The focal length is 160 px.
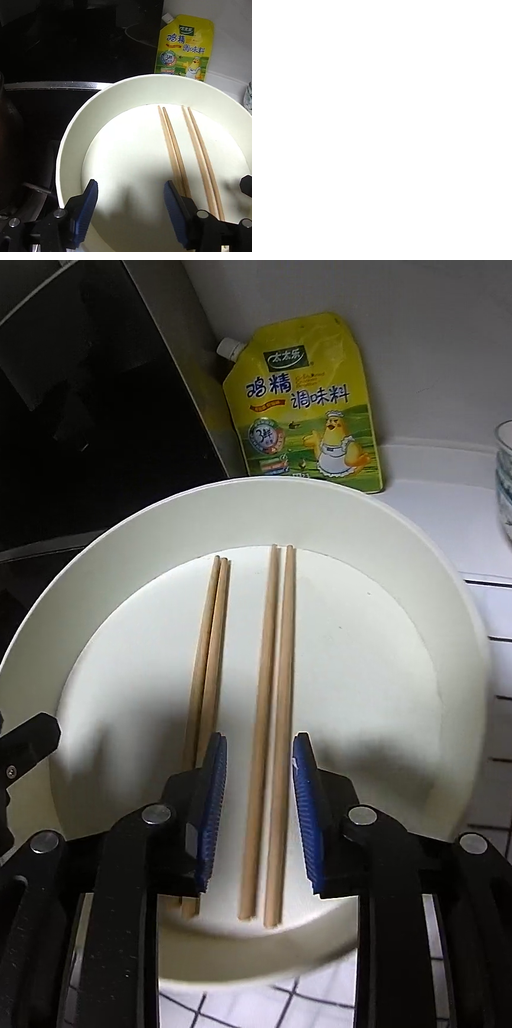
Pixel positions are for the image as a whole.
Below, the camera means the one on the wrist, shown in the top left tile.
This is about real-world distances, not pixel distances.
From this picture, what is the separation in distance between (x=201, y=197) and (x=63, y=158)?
0.175 meters

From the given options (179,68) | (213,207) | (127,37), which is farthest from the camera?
(179,68)

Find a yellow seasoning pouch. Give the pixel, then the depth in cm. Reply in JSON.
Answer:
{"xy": [184, 47], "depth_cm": 30.3}

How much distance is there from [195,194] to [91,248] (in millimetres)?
145

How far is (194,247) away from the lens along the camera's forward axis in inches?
2.20

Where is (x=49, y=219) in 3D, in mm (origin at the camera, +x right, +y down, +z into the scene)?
(-40, 47, 64)

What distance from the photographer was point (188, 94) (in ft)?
0.848

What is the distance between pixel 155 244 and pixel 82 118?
0.575ft

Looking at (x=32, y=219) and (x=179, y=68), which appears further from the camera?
(x=179, y=68)

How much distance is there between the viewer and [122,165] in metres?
0.206

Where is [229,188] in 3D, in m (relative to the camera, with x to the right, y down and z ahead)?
(0.149, 0.087, 0.181)

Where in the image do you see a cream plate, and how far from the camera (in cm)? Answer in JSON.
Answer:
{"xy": [74, 135], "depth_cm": 18.2}

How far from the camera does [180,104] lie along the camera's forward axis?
0.272m

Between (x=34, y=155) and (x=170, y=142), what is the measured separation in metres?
0.197

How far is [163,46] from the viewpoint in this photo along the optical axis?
1.000 ft

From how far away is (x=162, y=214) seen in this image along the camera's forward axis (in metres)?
0.166

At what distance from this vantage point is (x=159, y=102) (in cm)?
27.2

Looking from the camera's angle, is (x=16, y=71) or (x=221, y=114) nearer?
(x=221, y=114)

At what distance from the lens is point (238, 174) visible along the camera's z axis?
0.195 metres
